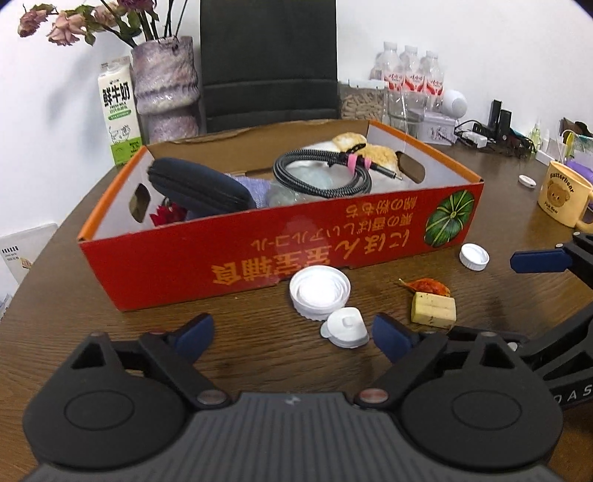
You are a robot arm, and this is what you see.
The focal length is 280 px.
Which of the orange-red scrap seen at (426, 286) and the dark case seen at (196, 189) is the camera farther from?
The orange-red scrap.

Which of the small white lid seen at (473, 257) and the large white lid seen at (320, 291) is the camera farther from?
The small white lid.

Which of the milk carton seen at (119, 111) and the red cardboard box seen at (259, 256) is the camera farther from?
The milk carton.

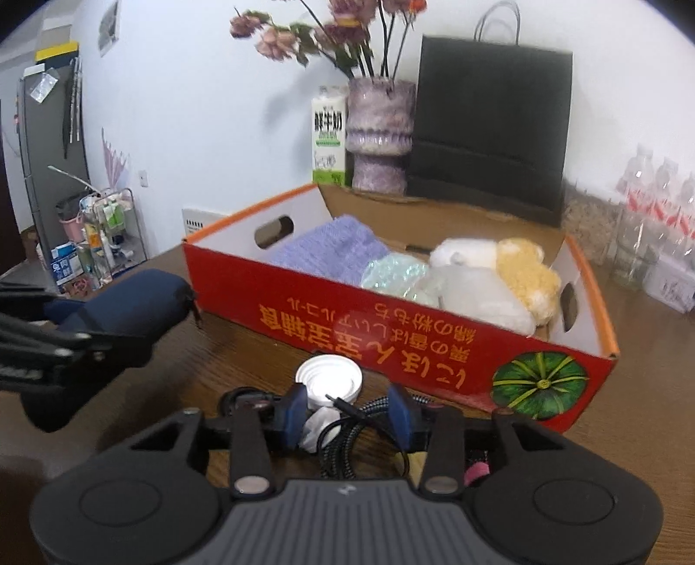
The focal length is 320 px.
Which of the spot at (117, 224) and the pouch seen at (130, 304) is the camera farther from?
The spot at (117, 224).

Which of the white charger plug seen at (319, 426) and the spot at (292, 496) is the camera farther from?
The white charger plug seen at (319, 426).

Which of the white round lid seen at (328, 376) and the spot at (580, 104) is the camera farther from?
The spot at (580, 104).

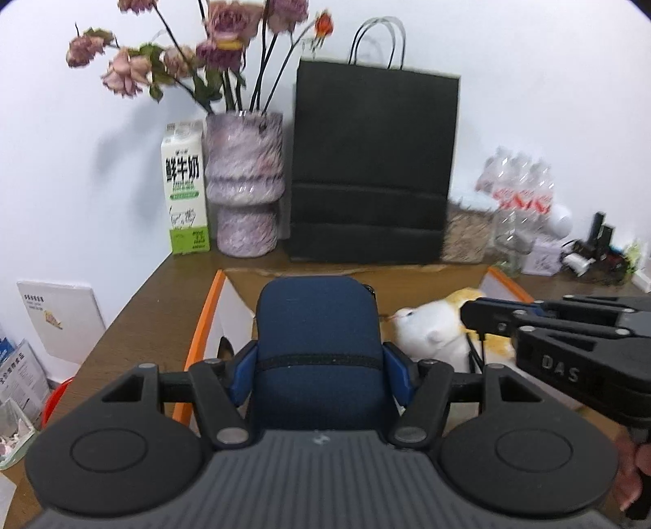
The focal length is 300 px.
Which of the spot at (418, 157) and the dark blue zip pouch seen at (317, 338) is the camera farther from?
The spot at (418, 157).

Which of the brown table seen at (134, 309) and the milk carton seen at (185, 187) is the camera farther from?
The milk carton.

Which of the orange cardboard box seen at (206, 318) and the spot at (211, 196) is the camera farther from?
The spot at (211, 196).

